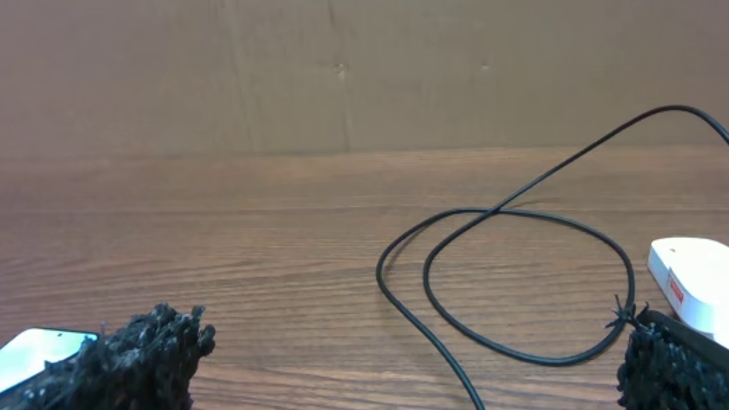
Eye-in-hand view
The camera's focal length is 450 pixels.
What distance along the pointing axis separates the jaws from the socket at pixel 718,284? 15.4 centimetres
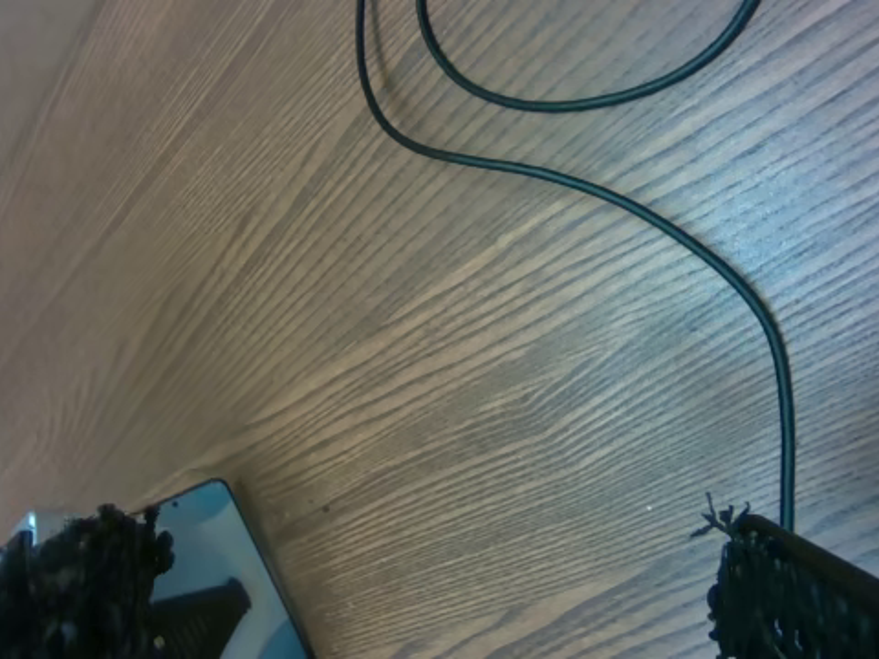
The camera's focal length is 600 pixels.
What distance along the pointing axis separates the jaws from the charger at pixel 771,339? 13.7 centimetres
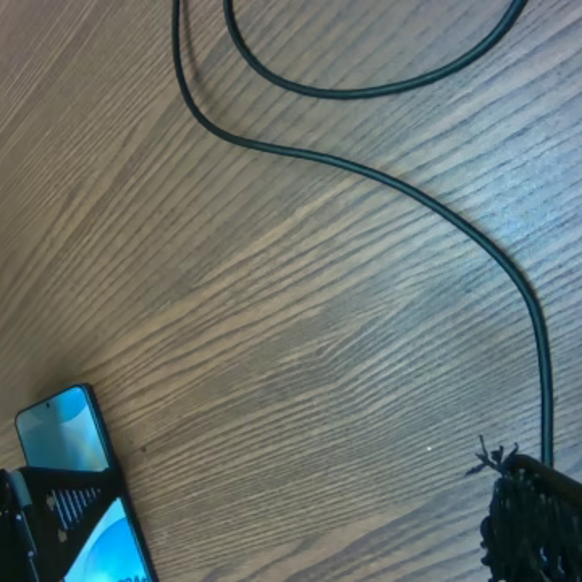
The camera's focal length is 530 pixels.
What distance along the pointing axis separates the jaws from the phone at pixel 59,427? 24.2 centimetres
